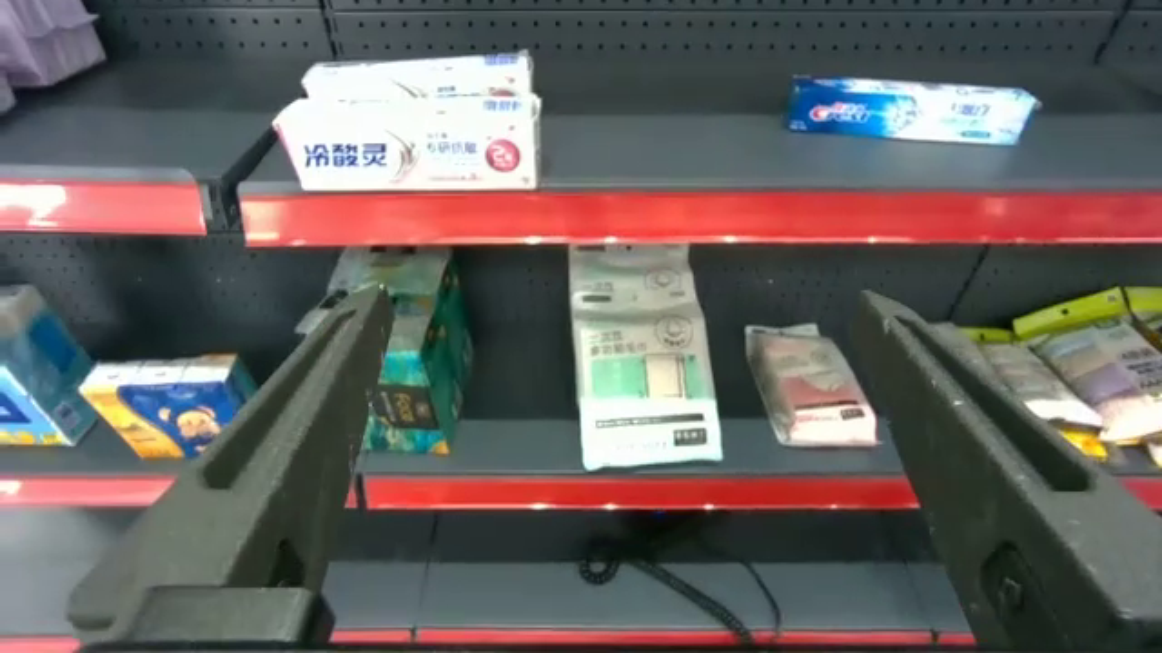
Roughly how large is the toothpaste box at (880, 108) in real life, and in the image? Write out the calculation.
Real size: about 19.6 cm
Edges: (791, 103), (1028, 118)
Size in the image = sqrt((1028 - 791)^2 + (118 - 103)^2) = 237 px
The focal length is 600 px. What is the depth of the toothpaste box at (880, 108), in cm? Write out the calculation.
Depth = focal length * real size / size in the image = 600 * 19.6 / 237 = 49.6 cm
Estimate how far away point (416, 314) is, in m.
0.712
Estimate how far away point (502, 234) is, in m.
0.501
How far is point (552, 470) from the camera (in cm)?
79.3
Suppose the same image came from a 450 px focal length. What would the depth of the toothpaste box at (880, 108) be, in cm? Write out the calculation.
Depth = focal length * real size / size in the image = 450 * 19.6 / 237 = 37.2 cm
